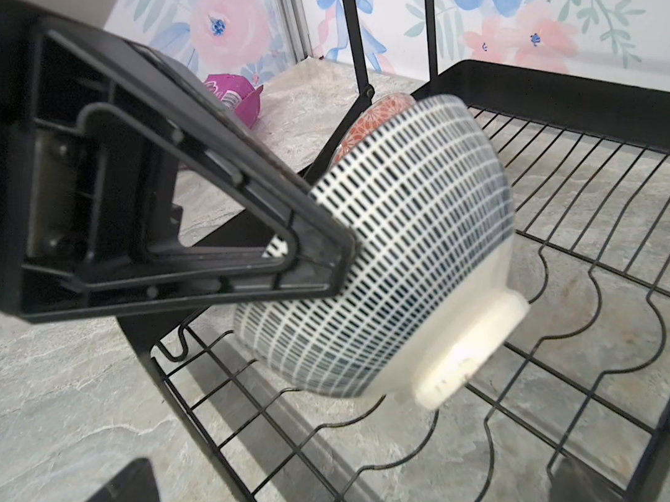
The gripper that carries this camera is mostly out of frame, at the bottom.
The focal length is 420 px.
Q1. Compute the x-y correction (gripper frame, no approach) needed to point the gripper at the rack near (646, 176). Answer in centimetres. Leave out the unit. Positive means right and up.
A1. [25.9, -2.9]

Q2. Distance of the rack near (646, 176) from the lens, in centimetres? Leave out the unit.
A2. 37.8

